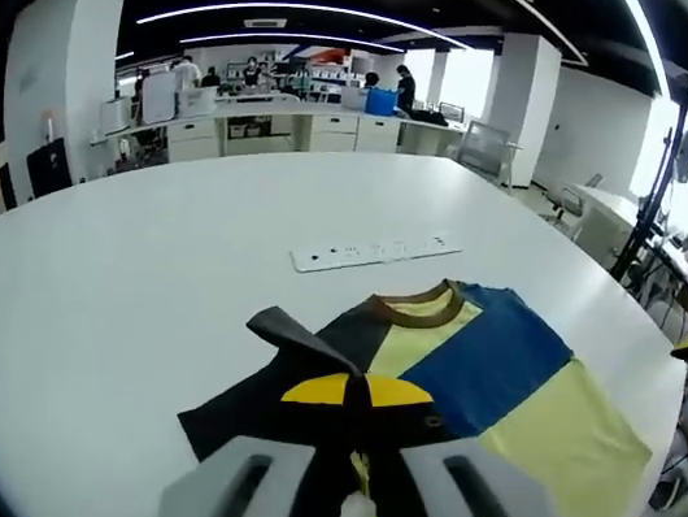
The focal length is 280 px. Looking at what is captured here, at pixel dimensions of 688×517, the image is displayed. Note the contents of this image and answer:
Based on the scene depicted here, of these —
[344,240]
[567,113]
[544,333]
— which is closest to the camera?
[544,333]

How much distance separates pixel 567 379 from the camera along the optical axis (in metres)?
0.235

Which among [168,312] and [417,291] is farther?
[417,291]

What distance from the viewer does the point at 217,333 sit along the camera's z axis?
271 mm

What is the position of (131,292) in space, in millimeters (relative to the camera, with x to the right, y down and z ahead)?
(-294, 46, 294)

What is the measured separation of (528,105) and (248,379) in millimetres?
4323

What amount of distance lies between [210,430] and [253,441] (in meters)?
0.175

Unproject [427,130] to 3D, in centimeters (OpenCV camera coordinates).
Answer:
(98.7, -153.1, 292.3)

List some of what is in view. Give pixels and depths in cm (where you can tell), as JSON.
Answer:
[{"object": "dark sleeve", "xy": [294, 335], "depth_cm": 13.3}, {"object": "white table", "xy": [108, 279]}, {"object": "long white strip", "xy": [374, 251], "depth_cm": 42.8}]

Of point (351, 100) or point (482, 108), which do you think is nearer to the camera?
point (351, 100)

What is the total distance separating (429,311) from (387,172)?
0.551m

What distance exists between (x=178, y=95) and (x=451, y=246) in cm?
207.4

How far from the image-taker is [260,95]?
394.3 cm

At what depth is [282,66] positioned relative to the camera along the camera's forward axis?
4734 mm

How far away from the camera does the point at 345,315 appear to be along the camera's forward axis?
0.309 metres

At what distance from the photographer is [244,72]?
4183 mm

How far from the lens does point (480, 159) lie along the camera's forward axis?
2.354 m

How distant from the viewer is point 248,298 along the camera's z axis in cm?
32.0
